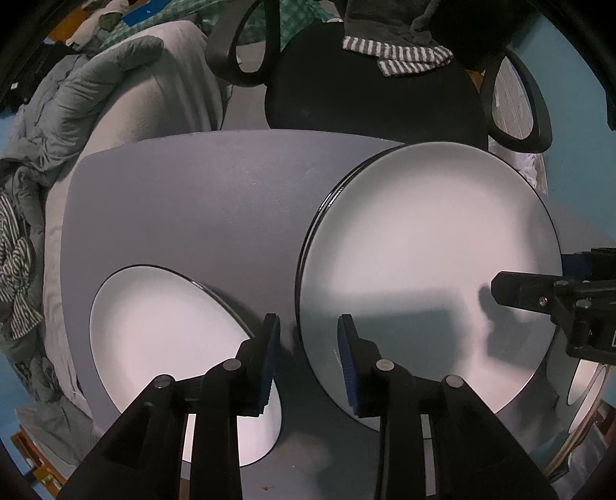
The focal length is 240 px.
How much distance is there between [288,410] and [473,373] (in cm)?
13.7

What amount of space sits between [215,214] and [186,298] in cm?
5.9

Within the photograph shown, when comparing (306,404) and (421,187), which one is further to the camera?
(306,404)

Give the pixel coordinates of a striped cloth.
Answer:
(397, 58)

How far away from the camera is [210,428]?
4.7 centimetres

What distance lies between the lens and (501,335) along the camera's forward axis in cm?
11.7

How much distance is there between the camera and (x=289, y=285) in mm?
148

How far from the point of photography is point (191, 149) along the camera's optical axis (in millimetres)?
148

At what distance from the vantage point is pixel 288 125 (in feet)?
1.206

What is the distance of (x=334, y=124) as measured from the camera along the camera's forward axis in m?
0.356

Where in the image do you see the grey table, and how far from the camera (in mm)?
(200, 200), 149 mm

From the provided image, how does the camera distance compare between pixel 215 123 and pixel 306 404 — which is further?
pixel 215 123

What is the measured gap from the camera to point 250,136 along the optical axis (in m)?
0.146

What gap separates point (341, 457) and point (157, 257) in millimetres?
227

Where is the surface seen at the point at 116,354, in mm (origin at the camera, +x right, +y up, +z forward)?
(-163, -82, 140)

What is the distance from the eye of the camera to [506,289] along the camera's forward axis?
0.092 m

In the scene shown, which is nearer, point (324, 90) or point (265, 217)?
point (265, 217)

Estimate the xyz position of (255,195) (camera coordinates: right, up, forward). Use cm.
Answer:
(-3.3, 4.1, 14.7)

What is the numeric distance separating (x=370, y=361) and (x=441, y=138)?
434 millimetres
